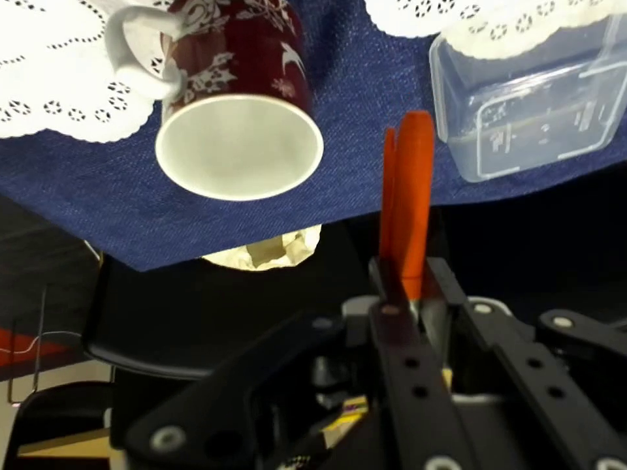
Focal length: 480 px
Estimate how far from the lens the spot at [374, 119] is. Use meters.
~0.385 meters
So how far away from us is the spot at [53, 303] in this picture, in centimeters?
~232.1 centimeters
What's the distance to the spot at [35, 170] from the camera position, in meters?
~0.387 meters
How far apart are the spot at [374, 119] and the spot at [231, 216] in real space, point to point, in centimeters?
~18.0 centimeters
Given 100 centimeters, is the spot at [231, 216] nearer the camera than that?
yes
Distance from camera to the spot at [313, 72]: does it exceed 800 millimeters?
no
